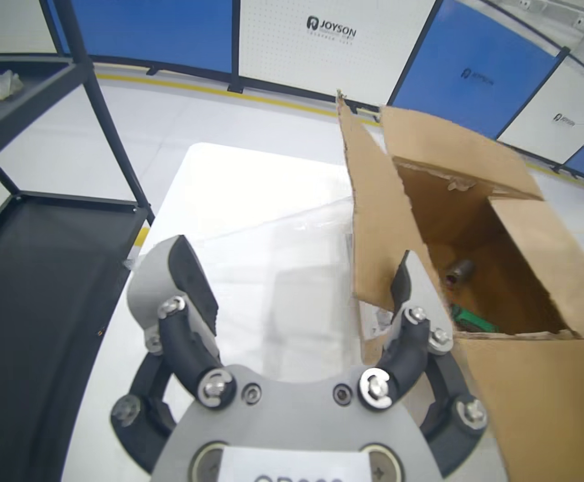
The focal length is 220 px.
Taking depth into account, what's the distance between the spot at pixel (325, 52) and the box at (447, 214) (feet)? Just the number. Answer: 7
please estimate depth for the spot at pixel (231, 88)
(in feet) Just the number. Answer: 6
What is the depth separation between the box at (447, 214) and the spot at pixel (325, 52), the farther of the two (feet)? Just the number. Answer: 5
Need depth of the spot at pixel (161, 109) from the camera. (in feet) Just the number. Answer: 5
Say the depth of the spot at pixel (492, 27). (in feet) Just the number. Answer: 5
